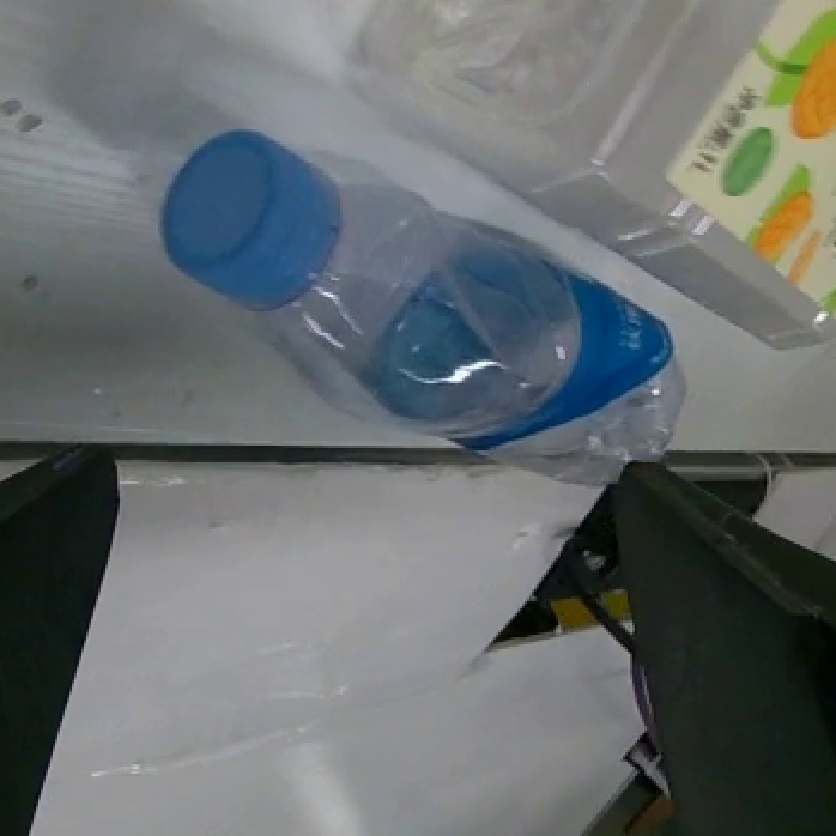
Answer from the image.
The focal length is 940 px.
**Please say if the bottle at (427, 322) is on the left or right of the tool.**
Right.

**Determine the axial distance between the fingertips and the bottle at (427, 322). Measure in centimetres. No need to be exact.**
6 centimetres.

